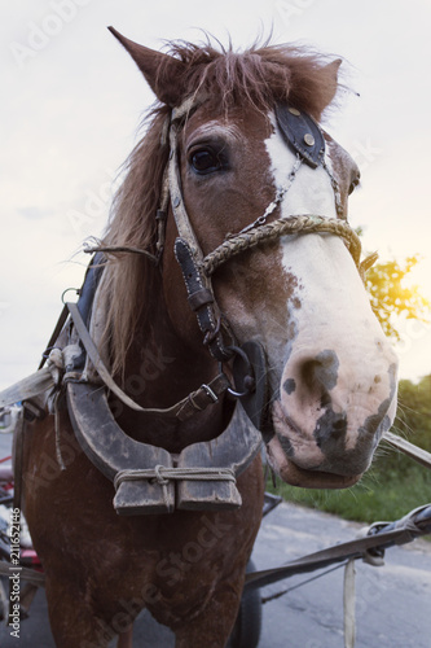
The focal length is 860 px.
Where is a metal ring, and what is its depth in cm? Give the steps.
Location: (247, 372)
Edge pixels: (238, 346), (240, 397)
Span in pixels = sqrt((240 - 238)^2 + (397 - 346)^2) = 51 px
Real span: about 6.5 cm
Distance from the camera = focal length * real span / span in pixels = 860 * 6.5 / 51 = 109.6 cm
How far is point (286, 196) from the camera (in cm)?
110.1
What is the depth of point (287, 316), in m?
1.045
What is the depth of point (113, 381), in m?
1.327
